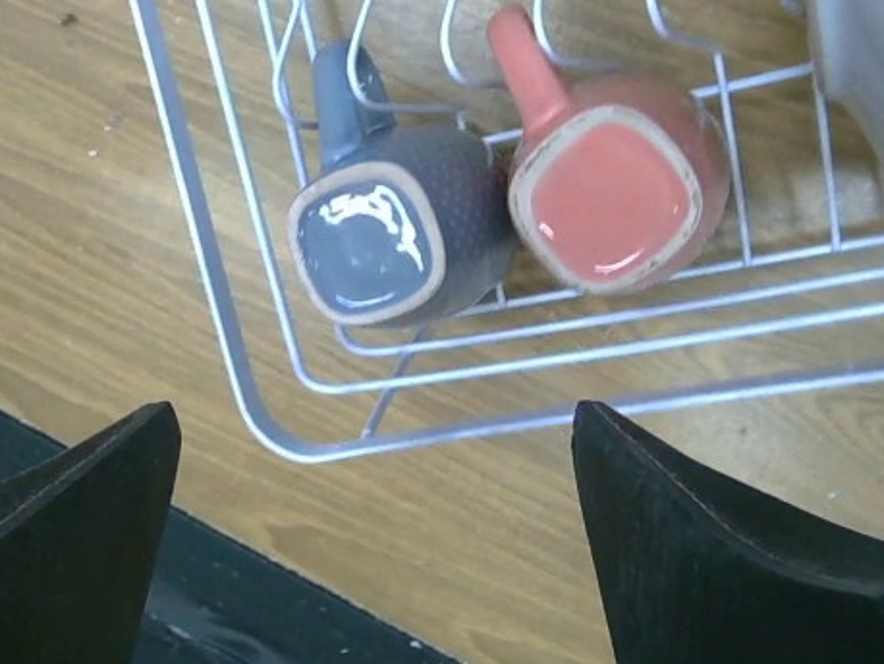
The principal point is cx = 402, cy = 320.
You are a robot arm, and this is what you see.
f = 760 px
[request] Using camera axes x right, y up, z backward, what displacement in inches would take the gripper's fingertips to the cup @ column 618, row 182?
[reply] 2.3, 2.1, -1.5
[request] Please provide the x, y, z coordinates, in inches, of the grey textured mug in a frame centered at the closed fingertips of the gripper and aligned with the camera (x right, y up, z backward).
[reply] 0.3, 1.6, -2.1
